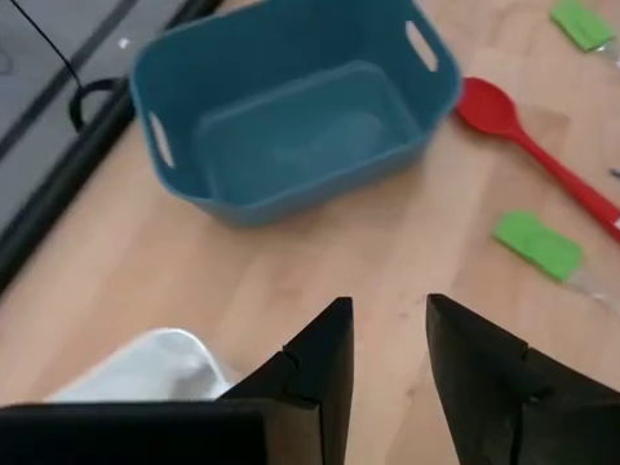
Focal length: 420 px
depth at the point at (238, 330): 292 mm
the point at (535, 102) depth (from camera): 338 mm
viewer distance to the white tub near (151, 368): 233 mm
